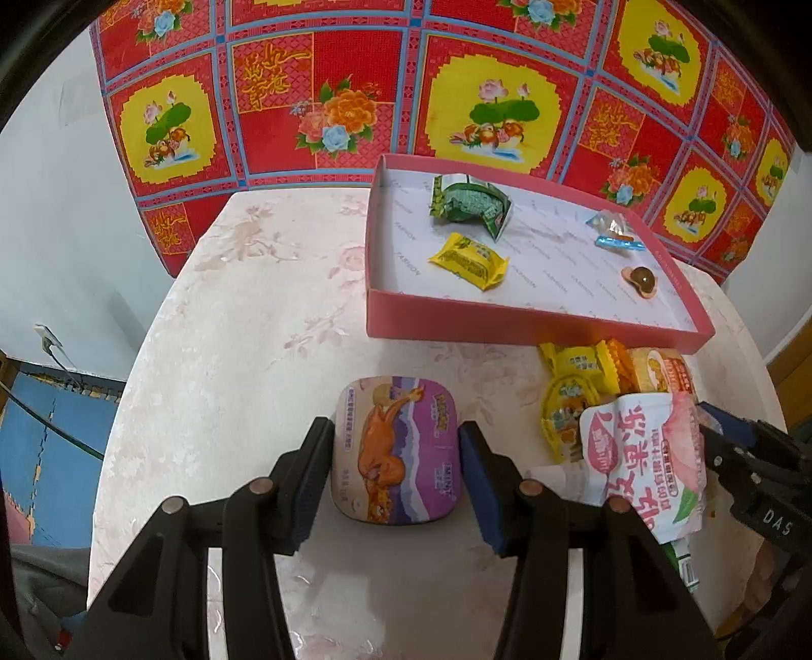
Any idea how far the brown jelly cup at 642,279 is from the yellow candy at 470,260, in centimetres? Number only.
17.7
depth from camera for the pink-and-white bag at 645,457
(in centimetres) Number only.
9.4
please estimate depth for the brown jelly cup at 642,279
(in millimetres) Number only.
204
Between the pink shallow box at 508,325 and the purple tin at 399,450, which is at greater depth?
pink shallow box
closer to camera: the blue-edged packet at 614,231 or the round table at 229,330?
round table
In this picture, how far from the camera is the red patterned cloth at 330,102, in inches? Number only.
7.3
